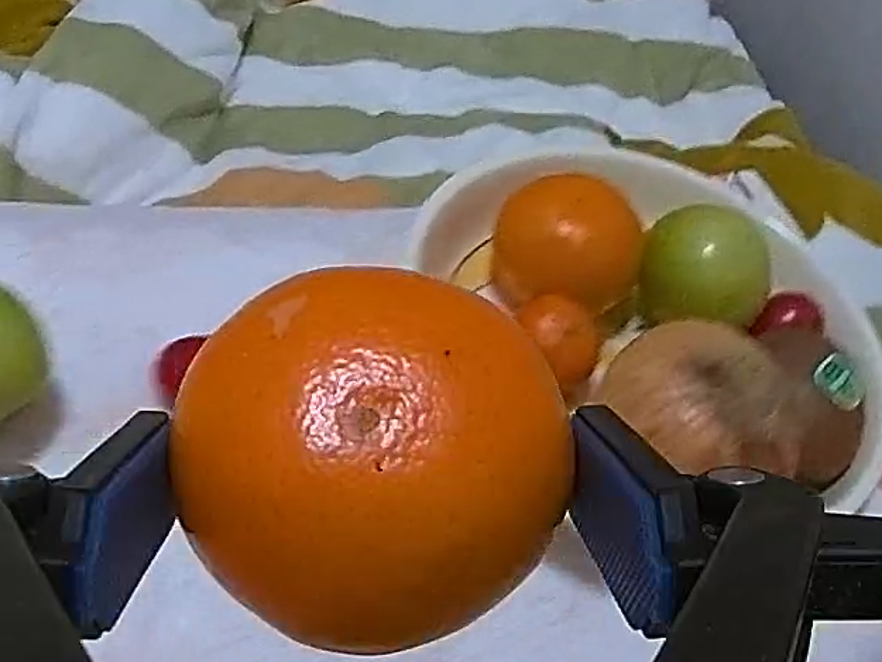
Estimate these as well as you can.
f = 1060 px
[request] If a detector's box slid from the red cherry tomato at (789, 308) onto the large orange at (374, 448) by mistake, did it slide left or right?
[reply] Left.
[request] Dragging both straight at the camera, does the large orange at (374, 448) reach it after the red cherry tomato at (789, 308)?
[reply] No.
[request] If I poke the left side of the red cherry tomato at (789, 308), as seen in the image, does it move closer to the large orange at (374, 448)?
[reply] No.
